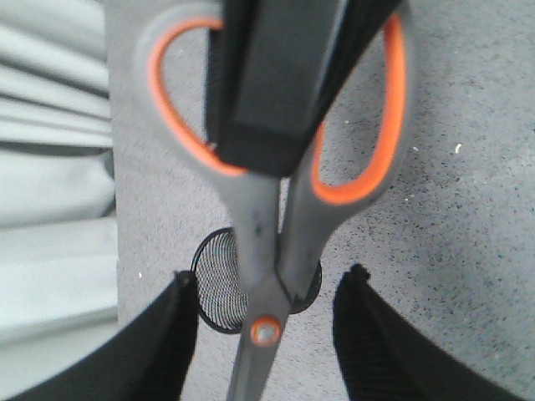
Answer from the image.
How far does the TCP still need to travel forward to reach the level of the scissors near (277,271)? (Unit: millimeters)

13 millimeters in the pointing direction.

